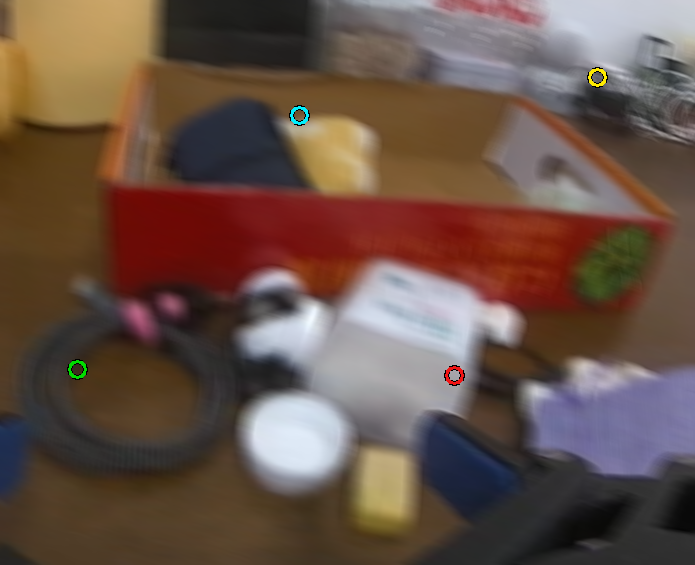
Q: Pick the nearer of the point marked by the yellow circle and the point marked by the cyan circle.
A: the point marked by the cyan circle
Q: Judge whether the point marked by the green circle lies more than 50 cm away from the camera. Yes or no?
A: no
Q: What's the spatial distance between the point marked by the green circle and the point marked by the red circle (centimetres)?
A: 16.4 cm
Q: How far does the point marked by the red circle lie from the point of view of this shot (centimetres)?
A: 24.3 cm
